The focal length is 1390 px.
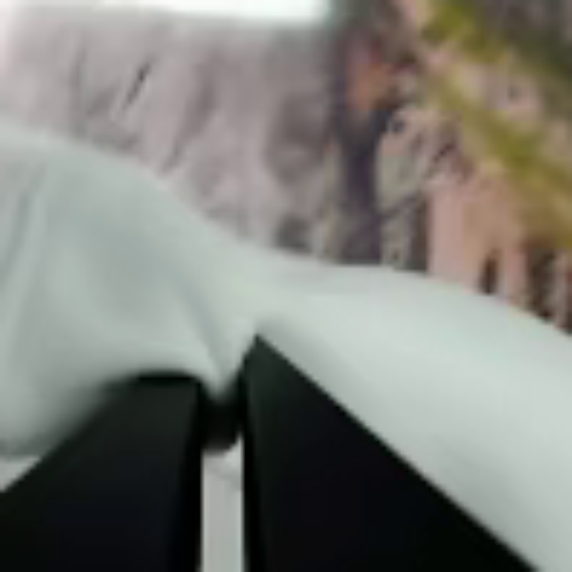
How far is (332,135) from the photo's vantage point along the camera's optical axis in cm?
49.4

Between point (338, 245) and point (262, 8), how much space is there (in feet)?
0.289

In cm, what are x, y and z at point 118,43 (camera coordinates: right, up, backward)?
(-5.6, 8.2, -46.3)

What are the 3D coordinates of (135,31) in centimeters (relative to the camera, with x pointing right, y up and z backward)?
(-5.1, 8.7, -46.6)

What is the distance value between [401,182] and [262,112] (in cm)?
5.8

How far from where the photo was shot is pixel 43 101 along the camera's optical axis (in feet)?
1.475

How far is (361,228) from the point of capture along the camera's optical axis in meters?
0.495

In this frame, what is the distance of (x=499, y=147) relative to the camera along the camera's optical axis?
524 mm

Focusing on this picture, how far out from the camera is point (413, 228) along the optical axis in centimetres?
50.4

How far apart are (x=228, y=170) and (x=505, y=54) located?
0.415 feet

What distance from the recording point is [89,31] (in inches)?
18.06

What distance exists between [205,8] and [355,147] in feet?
0.240

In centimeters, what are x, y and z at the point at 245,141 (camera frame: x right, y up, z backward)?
(-1.4, 5.0, -47.8)

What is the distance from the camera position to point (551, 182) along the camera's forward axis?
0.535m

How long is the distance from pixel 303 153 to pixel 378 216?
3.6 centimetres

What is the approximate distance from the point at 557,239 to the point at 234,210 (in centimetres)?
13.6

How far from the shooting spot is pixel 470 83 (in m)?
0.520

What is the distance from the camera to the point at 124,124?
461 mm
